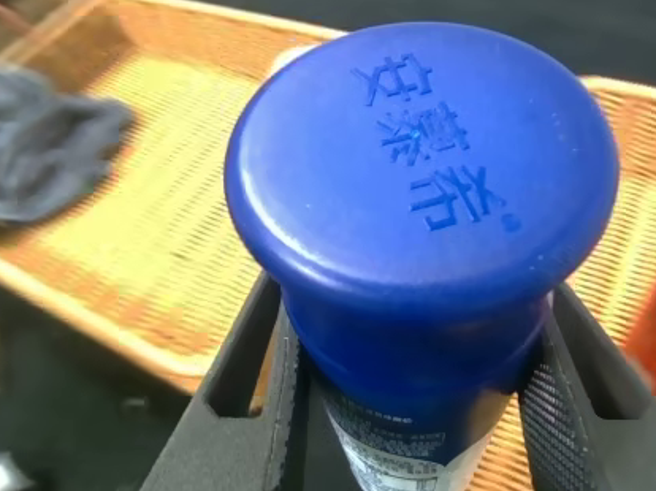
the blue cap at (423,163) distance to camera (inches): 2.6
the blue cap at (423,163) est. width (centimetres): 5.1
